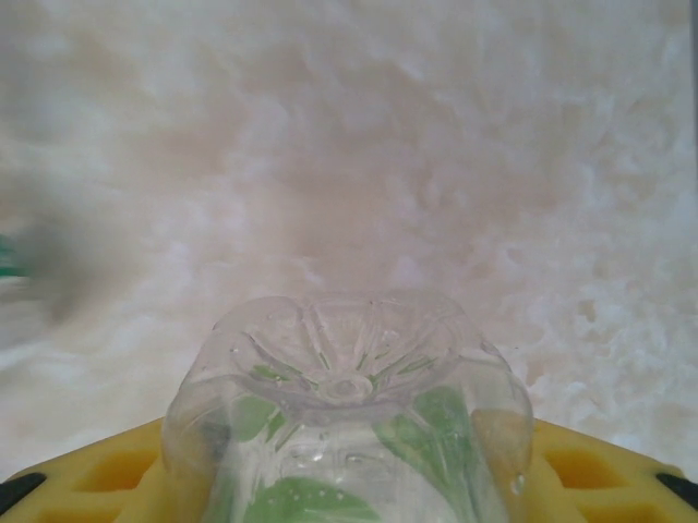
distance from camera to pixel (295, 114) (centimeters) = 21.6
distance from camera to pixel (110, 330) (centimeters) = 19.7
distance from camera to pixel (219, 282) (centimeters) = 20.7
